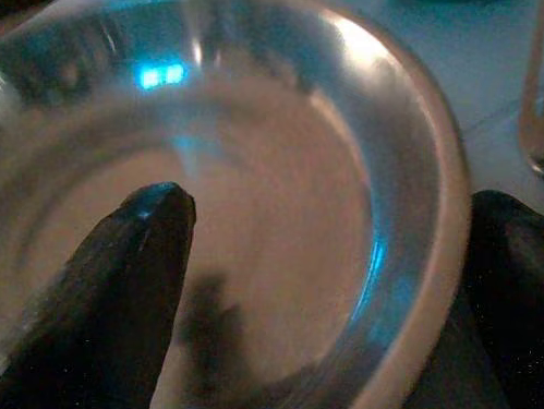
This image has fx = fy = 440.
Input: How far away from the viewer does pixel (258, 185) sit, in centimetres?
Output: 13 centimetres.
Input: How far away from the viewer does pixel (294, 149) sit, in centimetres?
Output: 13 centimetres.
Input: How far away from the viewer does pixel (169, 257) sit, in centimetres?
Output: 9 centimetres.
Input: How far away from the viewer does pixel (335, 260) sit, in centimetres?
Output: 11 centimetres.
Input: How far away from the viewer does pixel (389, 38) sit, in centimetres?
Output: 12 centimetres.
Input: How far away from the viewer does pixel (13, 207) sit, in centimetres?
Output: 15 centimetres.
